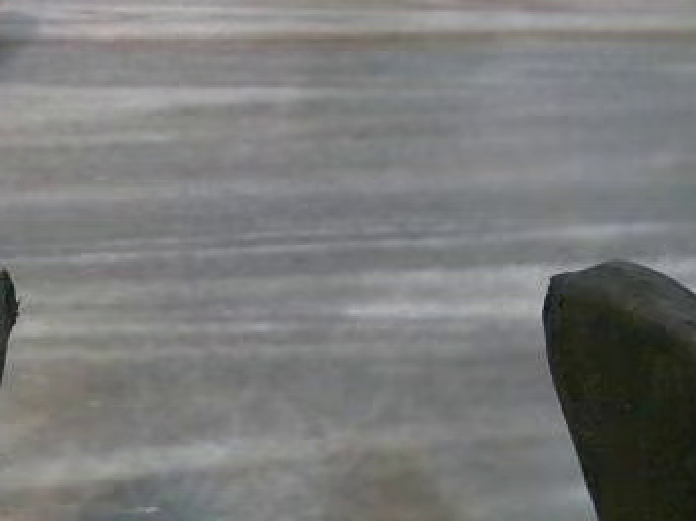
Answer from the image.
nearest pick (pixel [532, 499], pixel [212, 128])	pixel [532, 499]
camera range to pixel [427, 278] (inches)	7.2
pixel [514, 234] z-depth (inches)	7.9
measured depth of pixel [55, 442] (inches)	5.2
depth to pixel [589, 221] (inches)	8.2
pixel [201, 138] camera range (inches)	8.9
